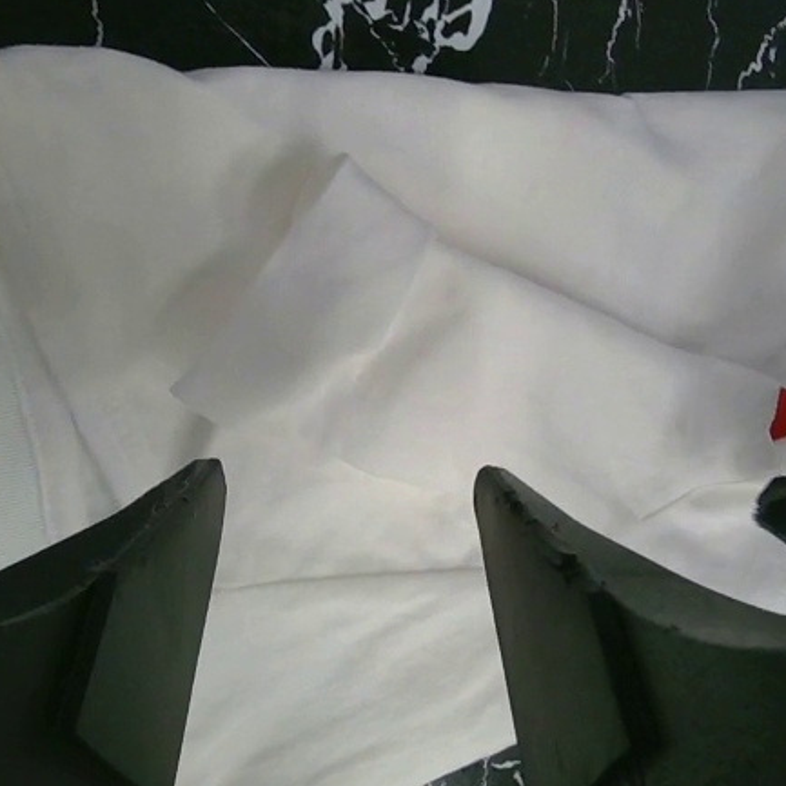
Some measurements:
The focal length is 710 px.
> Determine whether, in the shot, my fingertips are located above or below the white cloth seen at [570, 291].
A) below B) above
A)
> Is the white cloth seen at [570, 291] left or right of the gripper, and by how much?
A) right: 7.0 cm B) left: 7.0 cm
A)
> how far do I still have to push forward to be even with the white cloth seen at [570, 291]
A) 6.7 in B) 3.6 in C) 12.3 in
B)
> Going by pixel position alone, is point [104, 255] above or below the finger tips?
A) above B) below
A)
